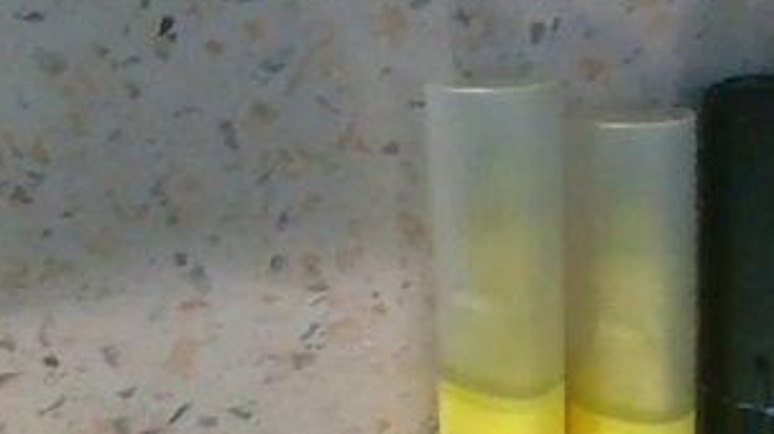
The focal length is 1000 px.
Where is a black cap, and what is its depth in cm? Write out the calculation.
Position in the image: (765, 123)
Edges: (767, 75), (767, 409)
Size in the image = 409 - 75 = 334 px
True size ~ 3.9 cm
Depth = focal length * true size / size in the image = 1000 * 3.9 / 334 = 11.7 cm
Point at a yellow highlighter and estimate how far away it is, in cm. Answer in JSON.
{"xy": [491, 134], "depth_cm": 10.9}
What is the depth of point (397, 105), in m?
0.118
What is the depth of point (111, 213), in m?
0.117
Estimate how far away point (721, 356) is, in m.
0.118
